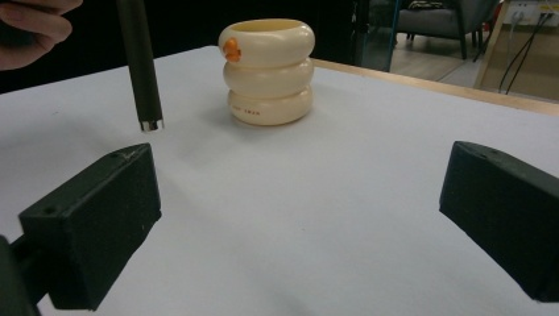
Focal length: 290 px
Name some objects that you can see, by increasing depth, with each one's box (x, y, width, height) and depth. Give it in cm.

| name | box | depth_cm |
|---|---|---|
| cream ribbed cup | [219, 18, 96, 107] | 29.1 |
| gray armchair | [397, 0, 103, 59] | 277.4 |

